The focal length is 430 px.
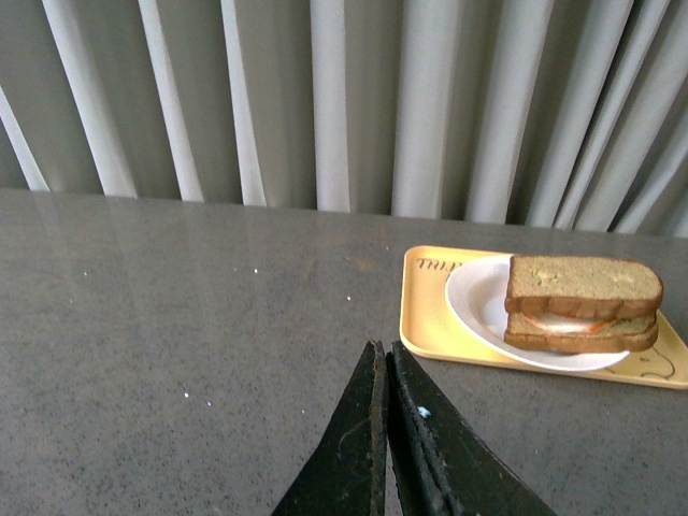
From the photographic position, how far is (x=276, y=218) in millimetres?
732

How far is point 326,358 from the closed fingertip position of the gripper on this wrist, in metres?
0.353

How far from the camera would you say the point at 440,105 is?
2.018 feet

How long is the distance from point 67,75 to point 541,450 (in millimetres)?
821

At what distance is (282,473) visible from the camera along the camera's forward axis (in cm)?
33.4

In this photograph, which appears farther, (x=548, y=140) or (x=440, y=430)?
(x=548, y=140)

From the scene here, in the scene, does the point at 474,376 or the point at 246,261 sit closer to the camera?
the point at 474,376

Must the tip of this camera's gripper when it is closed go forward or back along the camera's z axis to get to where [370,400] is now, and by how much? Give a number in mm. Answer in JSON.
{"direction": "back", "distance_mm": 25}

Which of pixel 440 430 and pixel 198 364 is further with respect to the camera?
pixel 198 364

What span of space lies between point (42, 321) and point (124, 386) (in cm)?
16.9

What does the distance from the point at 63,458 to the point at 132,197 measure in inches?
22.15

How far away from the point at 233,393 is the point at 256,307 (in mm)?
135

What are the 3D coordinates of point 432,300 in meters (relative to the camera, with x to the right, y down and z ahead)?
(0.110, 0.046, 0.533)

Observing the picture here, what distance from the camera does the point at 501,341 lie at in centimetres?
42.6

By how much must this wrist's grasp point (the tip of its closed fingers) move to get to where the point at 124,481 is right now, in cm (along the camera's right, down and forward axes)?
(-17.8, 14.6, 22.5)

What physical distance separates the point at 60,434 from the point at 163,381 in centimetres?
9.1

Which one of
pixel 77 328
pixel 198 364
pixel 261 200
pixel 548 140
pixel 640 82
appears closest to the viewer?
pixel 198 364

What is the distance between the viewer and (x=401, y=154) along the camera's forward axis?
688 millimetres

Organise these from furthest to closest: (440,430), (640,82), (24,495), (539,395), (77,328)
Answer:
(640,82), (77,328), (539,395), (24,495), (440,430)

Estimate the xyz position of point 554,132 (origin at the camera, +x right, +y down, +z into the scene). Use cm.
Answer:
(31.7, -19.7, 64.2)

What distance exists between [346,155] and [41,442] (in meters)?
0.523

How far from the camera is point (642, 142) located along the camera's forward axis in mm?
605

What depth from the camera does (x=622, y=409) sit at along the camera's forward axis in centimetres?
39.2

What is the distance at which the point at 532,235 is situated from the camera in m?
0.694

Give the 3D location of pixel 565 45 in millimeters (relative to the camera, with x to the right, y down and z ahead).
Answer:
(303, -297, 579)

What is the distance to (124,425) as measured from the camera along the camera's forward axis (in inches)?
14.59

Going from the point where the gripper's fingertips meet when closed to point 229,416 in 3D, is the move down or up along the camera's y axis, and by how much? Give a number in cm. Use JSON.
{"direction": "down", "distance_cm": 11.5}
